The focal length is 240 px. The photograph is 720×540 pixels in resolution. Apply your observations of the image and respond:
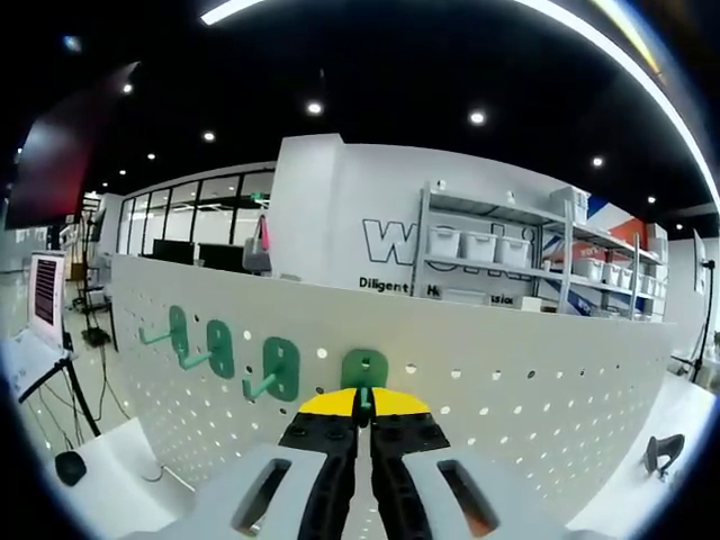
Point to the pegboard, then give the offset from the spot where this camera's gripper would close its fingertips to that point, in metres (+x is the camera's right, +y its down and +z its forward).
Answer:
[540,370], offset (0.097, 0.001, -0.019)

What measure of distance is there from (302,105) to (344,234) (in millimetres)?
1740

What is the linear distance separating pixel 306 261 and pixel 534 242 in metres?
2.622

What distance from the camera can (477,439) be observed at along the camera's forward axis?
117mm

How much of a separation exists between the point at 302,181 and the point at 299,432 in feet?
8.666

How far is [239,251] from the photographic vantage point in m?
3.000

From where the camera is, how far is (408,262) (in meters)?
2.500

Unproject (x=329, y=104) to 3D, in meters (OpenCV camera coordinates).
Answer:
(-0.411, -2.054, 2.227)

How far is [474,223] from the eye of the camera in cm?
237.0

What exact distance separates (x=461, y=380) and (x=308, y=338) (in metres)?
0.090

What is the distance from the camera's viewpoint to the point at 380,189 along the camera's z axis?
2508mm

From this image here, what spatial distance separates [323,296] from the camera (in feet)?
0.414

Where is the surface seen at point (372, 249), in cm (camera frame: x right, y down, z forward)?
(9.6, -31.7, 254.8)

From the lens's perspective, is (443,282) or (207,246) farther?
(207,246)

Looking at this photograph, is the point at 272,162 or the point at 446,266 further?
the point at 272,162

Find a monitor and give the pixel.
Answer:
[44, 290]

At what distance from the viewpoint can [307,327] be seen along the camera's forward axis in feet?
0.423

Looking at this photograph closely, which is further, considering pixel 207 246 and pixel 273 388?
pixel 207 246

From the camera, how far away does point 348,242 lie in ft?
8.472
